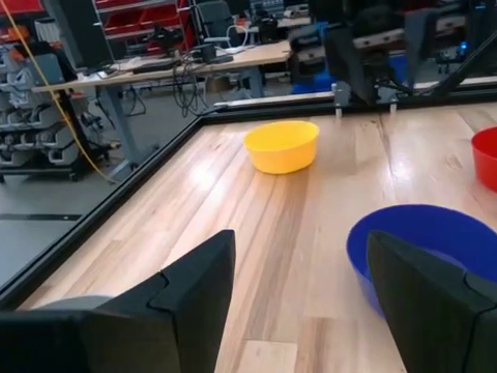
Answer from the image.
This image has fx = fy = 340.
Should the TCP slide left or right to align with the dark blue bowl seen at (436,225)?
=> right
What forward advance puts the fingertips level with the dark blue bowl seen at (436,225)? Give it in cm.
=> ~17.7 cm
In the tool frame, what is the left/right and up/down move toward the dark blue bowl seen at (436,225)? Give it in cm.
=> right by 13.7 cm / down by 7.8 cm
